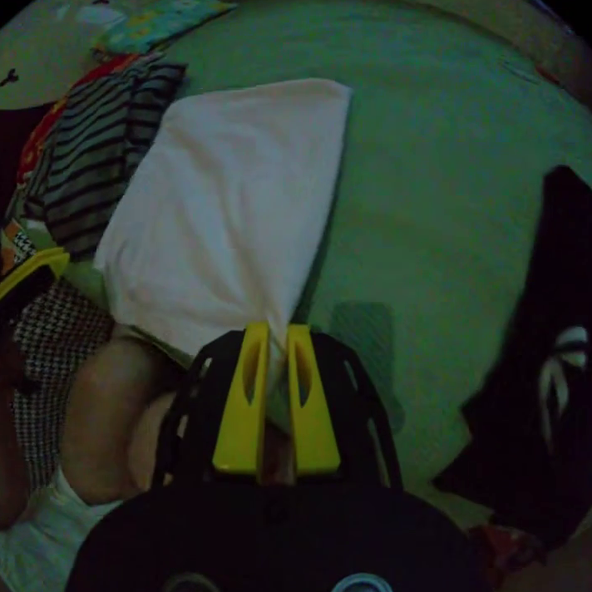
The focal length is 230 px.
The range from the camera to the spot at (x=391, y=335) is 18.4 cm.
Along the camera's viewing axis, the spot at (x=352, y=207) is 21.4 cm out.
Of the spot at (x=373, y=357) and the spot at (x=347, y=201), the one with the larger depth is the spot at (x=347, y=201).
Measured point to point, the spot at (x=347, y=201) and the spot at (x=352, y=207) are 0.9 cm apart.
